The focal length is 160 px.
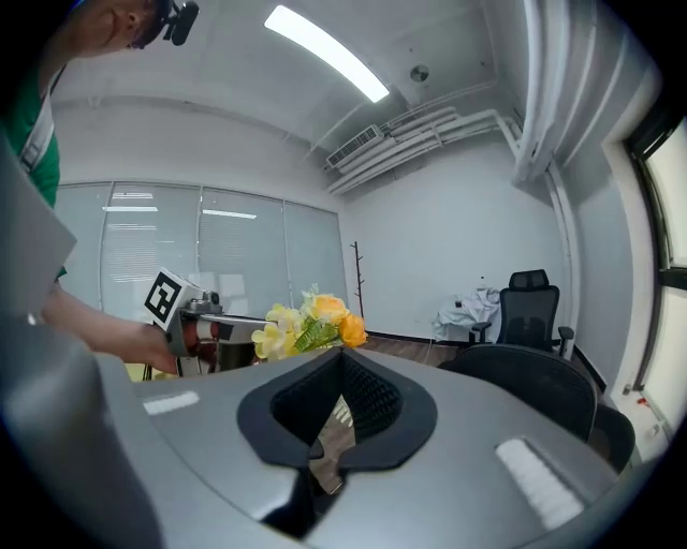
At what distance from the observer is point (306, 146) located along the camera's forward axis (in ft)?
8.167

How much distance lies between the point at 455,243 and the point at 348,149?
190.6cm

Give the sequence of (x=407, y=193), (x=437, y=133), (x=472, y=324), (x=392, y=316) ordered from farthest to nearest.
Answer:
1. (x=392, y=316)
2. (x=407, y=193)
3. (x=437, y=133)
4. (x=472, y=324)

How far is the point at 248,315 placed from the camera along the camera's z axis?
1.672 m

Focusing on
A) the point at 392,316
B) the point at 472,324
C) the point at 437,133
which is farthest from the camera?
the point at 392,316

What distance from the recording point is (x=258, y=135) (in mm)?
1866

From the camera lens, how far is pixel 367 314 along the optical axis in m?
2.838

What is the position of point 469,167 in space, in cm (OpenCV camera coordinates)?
(162.3, -131.6, 159.4)

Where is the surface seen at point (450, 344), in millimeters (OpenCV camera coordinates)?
(1471, 1060, 1907)

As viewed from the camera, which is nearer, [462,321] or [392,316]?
[462,321]

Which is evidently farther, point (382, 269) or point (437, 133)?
point (382, 269)

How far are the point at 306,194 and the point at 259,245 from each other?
1165mm

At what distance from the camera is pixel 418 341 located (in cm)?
224.0

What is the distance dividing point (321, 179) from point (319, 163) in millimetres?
346

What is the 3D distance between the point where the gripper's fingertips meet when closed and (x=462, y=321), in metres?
1.775

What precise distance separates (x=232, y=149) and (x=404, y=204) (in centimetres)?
257.7

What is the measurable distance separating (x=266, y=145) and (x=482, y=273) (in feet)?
11.354

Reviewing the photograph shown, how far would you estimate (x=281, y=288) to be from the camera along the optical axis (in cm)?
201.2

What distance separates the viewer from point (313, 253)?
8.006 feet

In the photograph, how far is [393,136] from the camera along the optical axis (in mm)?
1793

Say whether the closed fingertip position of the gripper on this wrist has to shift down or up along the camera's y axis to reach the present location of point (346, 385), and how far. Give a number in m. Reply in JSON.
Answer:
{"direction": "down", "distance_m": 0.025}

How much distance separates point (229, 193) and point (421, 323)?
10.247ft

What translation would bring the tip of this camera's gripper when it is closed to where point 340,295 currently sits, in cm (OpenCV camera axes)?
(-5.9, 40.0, 262.1)

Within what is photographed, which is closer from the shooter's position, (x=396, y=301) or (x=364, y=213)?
(x=396, y=301)

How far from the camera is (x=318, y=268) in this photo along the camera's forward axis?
247.0cm

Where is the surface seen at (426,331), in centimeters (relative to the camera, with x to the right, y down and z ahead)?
(120.8, 93.1, 215.4)

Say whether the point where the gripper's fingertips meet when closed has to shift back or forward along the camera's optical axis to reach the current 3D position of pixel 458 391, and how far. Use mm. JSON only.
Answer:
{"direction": "back", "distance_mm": 47}
